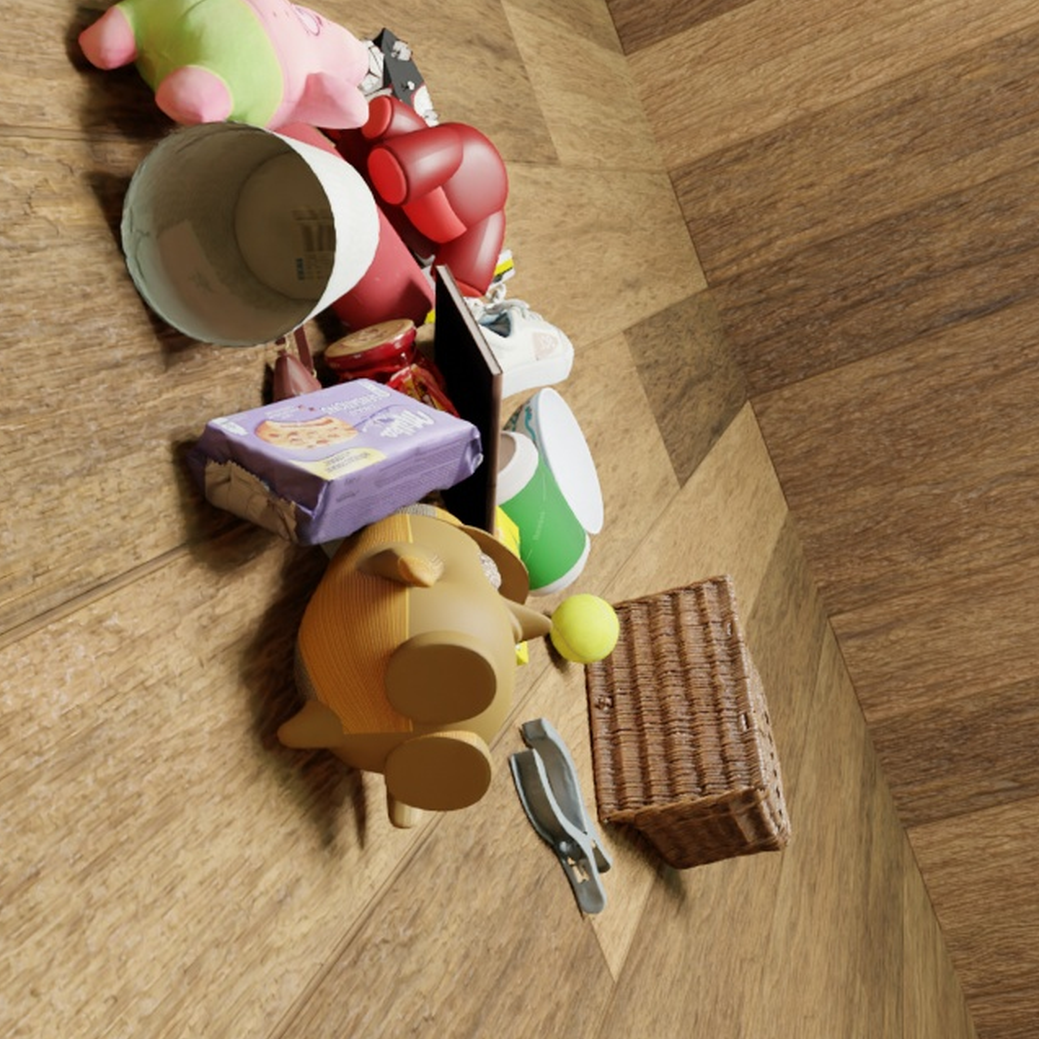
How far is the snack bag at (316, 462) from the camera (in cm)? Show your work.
Opposite edges: (206, 499), (475, 427)
Actual size ≈ 17.6 cm
Size in pixels = √((475 − 206)² + (499 − 427)²) = 278 px
Focal length ≈ 1500 px
Distance from the camera = focal length × actual size / size in pixels = 1500 × 17.6 / 278 = 95.0 cm
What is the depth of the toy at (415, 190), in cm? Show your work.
Opposite edges: (369, 100), (493, 277)
Actual size ≈ 17.6 cm
Size in pixels = √((493 − 369)² + (277 − 100)²) = 216 px
Distance from the camera = focal length × actual size / size in pixels = 1500 × 17.6 / 216 = 122.2 cm
